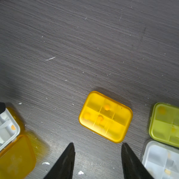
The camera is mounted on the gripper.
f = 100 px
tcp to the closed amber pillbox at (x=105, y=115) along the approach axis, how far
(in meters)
0.091 meters
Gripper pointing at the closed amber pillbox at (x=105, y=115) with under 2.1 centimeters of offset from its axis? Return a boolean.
false
